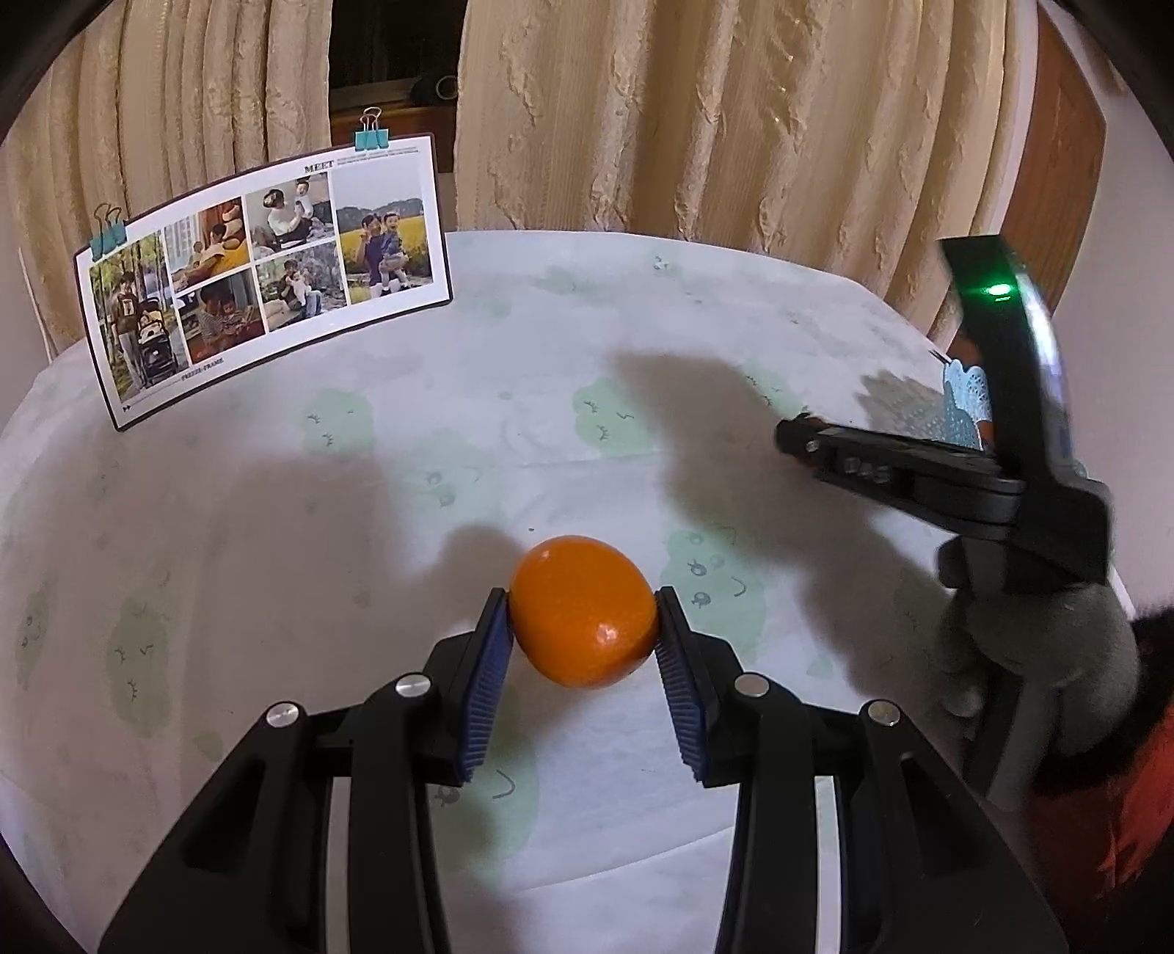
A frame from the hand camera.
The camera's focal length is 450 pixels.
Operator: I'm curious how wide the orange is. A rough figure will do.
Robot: 4 centimeters wide.
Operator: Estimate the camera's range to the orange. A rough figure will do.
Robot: The camera is 10 centimeters from the orange.
